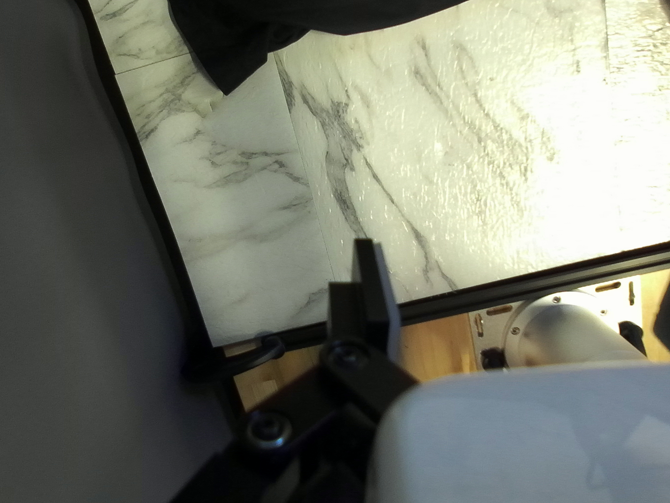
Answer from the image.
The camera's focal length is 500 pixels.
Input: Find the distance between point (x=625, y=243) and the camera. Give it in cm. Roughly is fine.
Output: 56 centimeters
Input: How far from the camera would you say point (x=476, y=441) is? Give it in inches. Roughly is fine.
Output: 3 inches
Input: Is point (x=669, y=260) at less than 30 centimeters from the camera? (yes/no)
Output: yes
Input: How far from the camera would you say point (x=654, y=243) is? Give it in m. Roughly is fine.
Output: 0.56 meters
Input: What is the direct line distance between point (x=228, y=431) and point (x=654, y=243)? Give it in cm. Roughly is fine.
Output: 53 centimeters
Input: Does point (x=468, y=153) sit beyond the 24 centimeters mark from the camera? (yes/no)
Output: yes
